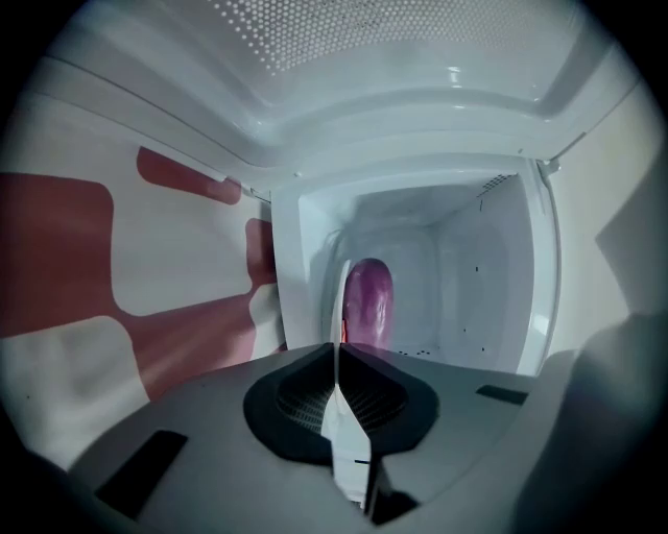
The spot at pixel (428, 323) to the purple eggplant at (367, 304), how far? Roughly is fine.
The distance is about 28 cm.
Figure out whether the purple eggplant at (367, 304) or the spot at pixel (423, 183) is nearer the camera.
Looks like the spot at pixel (423, 183).
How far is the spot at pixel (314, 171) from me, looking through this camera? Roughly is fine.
Close to 9 cm.
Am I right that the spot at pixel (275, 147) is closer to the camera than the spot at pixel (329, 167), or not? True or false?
True
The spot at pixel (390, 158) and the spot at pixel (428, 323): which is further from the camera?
The spot at pixel (428, 323) sits farther back.
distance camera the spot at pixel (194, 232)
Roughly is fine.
The spot at pixel (194, 232) sits about 7 cm away.
